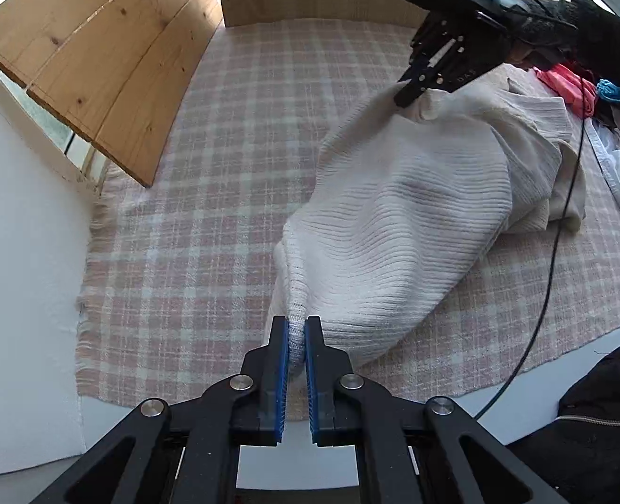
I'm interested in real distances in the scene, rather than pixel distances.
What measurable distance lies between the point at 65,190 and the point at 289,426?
31.3cm

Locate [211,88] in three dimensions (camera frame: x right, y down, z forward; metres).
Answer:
(-0.135, -0.228, 0.342)

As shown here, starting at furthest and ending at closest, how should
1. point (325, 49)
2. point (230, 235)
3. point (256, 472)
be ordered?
point (325, 49) → point (230, 235) → point (256, 472)

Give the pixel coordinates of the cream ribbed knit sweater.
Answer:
(405, 221)

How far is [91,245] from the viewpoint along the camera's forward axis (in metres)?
0.256

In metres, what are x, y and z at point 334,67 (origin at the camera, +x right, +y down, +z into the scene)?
(0.038, -0.269, 0.360)

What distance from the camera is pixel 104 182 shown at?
28.5 centimetres

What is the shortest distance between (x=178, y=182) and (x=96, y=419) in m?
0.275

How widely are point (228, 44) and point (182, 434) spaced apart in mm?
528

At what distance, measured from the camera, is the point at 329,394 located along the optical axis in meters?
0.075

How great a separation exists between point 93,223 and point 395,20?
60.4 centimetres

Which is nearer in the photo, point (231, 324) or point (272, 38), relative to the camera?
point (231, 324)

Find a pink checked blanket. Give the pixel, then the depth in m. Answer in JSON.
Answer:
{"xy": [189, 221], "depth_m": 0.271}

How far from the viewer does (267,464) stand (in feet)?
0.651

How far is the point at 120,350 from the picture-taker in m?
0.225

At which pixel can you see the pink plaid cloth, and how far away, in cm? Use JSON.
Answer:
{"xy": [217, 155], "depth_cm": 30.0}

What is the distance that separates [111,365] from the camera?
0.219m

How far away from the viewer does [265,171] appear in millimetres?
292

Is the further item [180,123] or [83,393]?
[180,123]

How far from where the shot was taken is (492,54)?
15.9 cm
